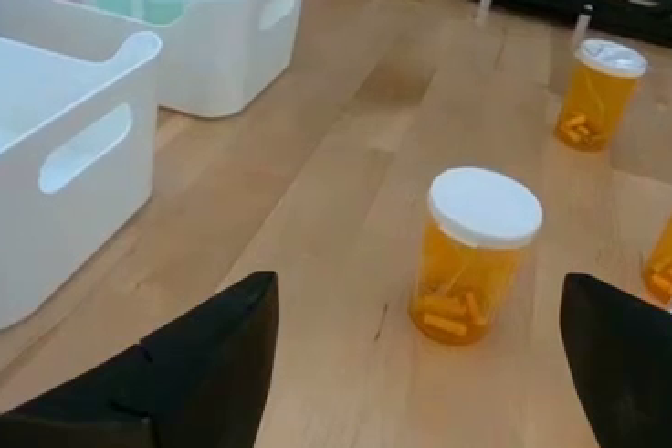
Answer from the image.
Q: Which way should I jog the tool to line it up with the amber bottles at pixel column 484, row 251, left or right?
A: Right, I think.
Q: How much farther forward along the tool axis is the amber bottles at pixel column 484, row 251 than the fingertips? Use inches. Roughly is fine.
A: That'd be 4 inches.
